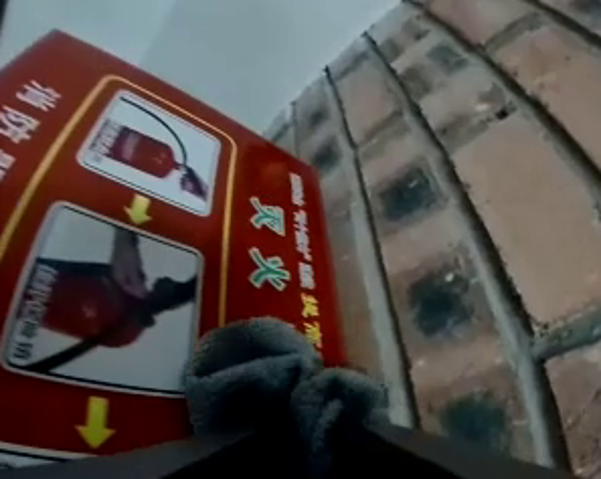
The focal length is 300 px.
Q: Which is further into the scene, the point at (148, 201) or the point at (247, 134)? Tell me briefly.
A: The point at (247, 134) lies farther out.
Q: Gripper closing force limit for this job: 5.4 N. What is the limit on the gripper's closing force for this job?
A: The closing force limit is 5.4 N.
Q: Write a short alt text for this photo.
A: Tilted view of a fire safety sign beside bricks
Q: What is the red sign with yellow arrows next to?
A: The red sign is next to a brick wall.
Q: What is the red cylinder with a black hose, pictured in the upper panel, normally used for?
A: It is a fire extinguisher, which is used for putting out small fires.
